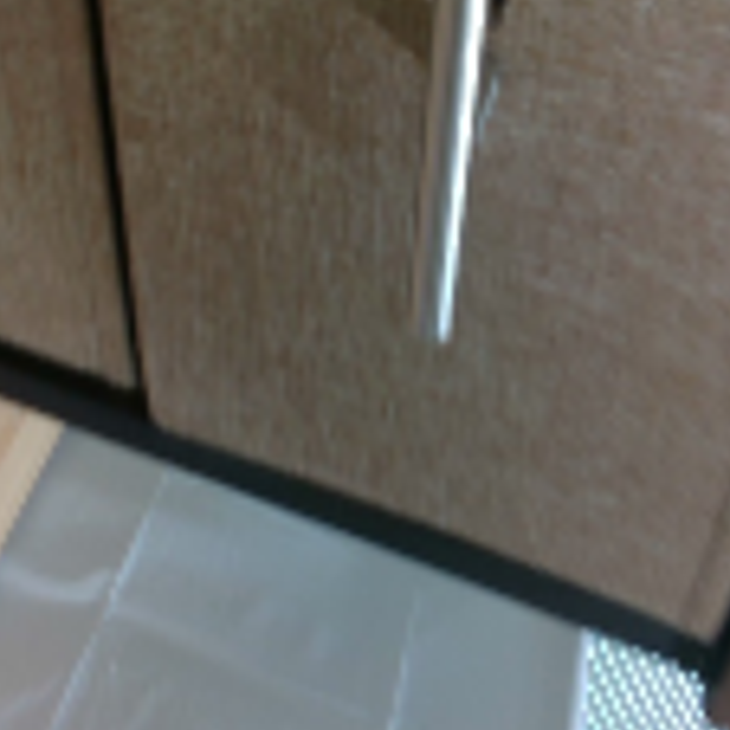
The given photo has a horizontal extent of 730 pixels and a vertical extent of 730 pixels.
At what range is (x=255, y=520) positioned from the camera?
0.77 meters

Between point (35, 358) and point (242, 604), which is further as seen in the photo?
point (242, 604)

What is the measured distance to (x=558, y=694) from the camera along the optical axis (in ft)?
2.20

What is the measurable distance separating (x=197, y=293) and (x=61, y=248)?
54 millimetres

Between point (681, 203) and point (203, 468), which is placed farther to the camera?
point (203, 468)

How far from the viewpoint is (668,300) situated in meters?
0.22

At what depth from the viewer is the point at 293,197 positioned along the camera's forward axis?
239 millimetres

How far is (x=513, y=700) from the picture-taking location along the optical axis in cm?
66.4

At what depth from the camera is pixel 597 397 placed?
24.1cm

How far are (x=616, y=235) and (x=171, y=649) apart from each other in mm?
564

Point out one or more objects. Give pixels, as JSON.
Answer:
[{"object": "slim silver bar", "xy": [455, 138]}]

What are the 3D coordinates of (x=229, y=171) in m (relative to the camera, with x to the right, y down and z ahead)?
(-0.041, -0.044, 0.243)

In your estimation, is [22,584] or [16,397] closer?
[16,397]

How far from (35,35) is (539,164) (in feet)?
0.52

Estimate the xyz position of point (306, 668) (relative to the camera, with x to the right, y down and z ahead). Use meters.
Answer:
(-0.049, 0.193, 0.677)

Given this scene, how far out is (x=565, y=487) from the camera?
0.26 meters

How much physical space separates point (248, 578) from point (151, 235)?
1.652ft

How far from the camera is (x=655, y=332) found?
0.23 m
